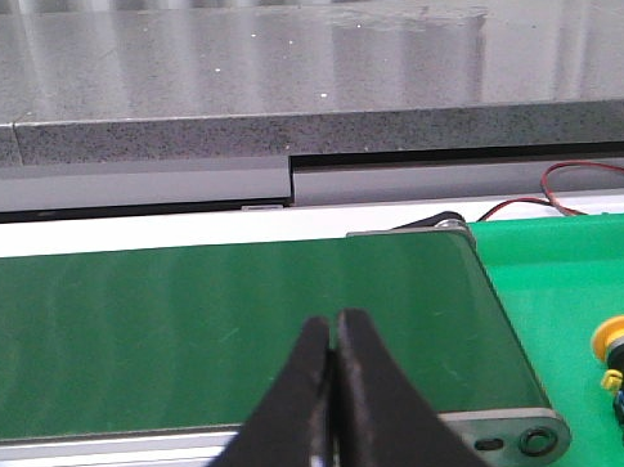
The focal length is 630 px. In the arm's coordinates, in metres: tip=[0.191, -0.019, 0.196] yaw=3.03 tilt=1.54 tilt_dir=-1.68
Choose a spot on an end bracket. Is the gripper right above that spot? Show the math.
End bracket: at (520, 440)
Where the gripper would land: below the picture
Gap right in the picture ≈ 0.067 m
Gap up in the picture ≈ 0.104 m
Picture right, in the arm's axes = (cos(yaw), sin(yaw)) = (cos(3.03), sin(3.03)) = (-0.994, 0.111)
Picture up, in the arm's axes = (-sin(yaw), cos(yaw)) = (-0.111, -0.994)
Move = gap right * picture right + gap up * picture up = 0.067 * (-0.994, 0.111) + 0.104 * (-0.111, -0.994) = (-0.078, -0.096) m
New position = tip + move = (0.191, -0.019) + (-0.078, -0.096) = (0.113, -0.115) m
Distance to move = sqrt((-0.078)^2 + (-0.096)^2) = 0.124 m
Lined up (within 0.02 m)? 0.124 >= 0.02, so no
